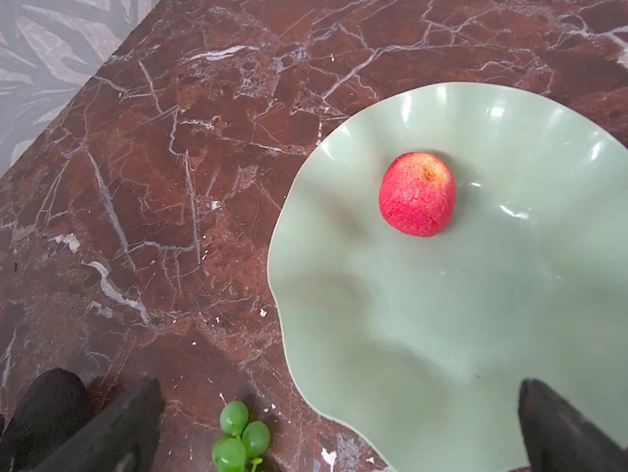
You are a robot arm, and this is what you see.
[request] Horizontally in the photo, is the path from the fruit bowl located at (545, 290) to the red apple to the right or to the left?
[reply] Left
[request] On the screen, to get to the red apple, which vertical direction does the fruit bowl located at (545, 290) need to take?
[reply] Up
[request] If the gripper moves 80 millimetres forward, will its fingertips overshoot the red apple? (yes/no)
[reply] No
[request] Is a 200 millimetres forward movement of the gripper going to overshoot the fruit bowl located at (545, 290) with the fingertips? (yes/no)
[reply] Yes
